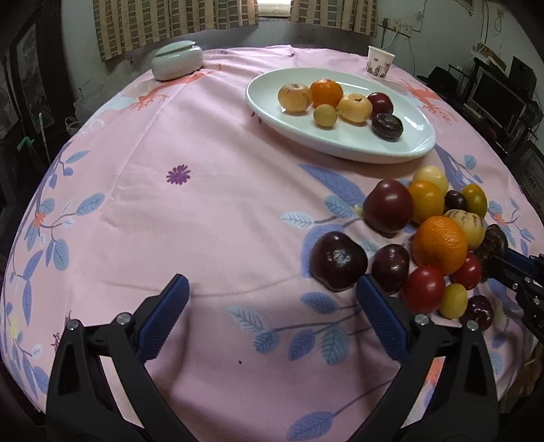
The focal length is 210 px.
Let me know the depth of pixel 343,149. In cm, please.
16.1cm

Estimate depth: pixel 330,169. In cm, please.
18.6cm

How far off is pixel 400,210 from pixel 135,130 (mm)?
332mm

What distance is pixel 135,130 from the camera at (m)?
0.238m

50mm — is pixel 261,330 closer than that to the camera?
Nope

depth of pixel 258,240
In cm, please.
14.2cm

